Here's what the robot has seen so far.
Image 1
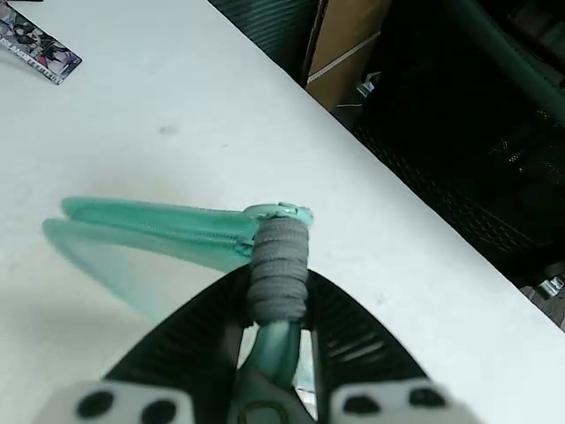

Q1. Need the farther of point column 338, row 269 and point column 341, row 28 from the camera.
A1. Of point column 338, row 269 and point column 341, row 28, the camera is farther from point column 341, row 28.

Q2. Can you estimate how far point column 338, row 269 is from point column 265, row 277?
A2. The real-world distance between point column 265, row 277 and point column 338, row 269 is approximately 34.2 cm.

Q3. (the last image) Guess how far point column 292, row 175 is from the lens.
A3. Measured from the camera, point column 292, row 175 is 49.7 cm away.

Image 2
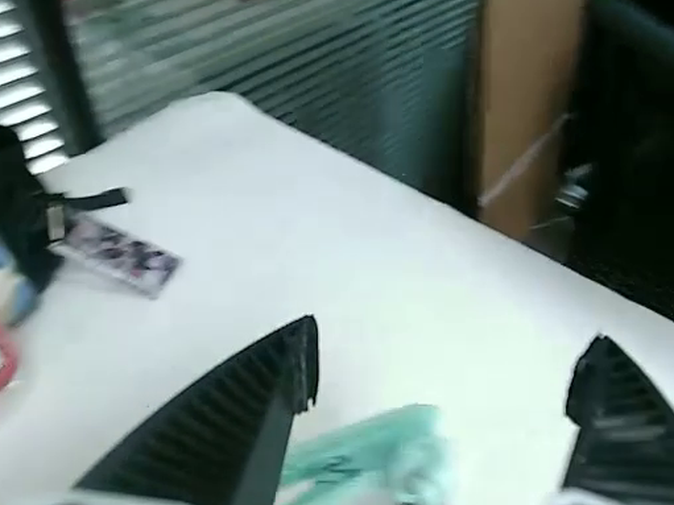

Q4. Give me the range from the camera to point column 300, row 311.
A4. Point column 300, row 311 lies at roughly 51.4 cm from the camera.

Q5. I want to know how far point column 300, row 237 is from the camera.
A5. Point column 300, row 237 is at a depth of 57.9 cm.

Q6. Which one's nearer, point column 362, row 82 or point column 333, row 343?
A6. Of the two, point column 362, row 82 and point column 333, row 343, the one nearest the camera is point column 333, row 343.

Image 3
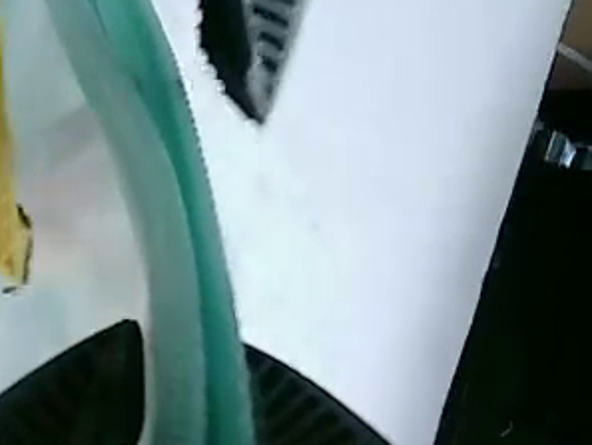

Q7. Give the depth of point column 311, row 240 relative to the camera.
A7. The estimated depth of point column 311, row 240 from the camera is 47.6 cm.

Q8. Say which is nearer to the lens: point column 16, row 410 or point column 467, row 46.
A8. Comparing point column 16, row 410 and point column 467, row 46, the smaller distance from the camera belongs to point column 16, row 410.

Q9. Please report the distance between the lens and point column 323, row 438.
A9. The distance from the camera to point column 323, row 438 is 11.4 cm.

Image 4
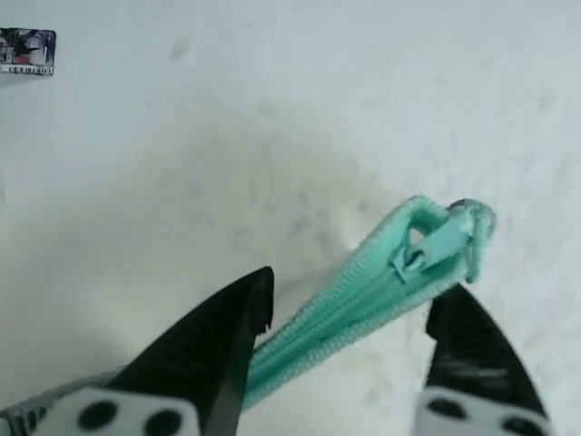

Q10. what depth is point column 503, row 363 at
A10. In this image, the depth of point column 503, row 363 is roughly 9.0 cm.

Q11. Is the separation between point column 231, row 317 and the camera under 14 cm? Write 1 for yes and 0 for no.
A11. 1

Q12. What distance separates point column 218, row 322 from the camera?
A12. The distance from the camera to point column 218, row 322 comes out to 10.4 cm.

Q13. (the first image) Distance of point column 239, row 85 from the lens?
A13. The estimated depth of point column 239, row 85 from the camera is 54.3 cm.

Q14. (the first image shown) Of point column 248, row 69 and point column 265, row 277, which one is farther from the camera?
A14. Between point column 265, row 277 and point column 248, row 69, the greater distance from the camera belongs to point column 248, row 69.

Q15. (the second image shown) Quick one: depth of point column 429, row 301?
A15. Seen from the camera, point column 429, row 301 lies at a depth of 51.6 cm.

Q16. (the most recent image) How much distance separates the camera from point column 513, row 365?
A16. Point column 513, row 365 sits 9.0 cm from the camera.

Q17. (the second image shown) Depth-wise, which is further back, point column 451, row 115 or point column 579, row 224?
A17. Seen from the camera, of point column 451, row 115 and point column 579, row 224 the further one is point column 451, row 115.

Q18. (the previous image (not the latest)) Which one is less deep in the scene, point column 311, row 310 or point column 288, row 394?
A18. Between point column 311, row 310 and point column 288, row 394, the one closer to the camera is point column 288, row 394.

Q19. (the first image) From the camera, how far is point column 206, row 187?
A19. Point column 206, row 187 sits 45.3 cm from the camera.

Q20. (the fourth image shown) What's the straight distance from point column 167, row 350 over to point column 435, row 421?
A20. The distance from point column 167, row 350 to point column 435, row 421 is 5.9 cm.

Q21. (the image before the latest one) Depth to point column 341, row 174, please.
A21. The distance between the lens and point column 341, row 174 is 48.3 cm.

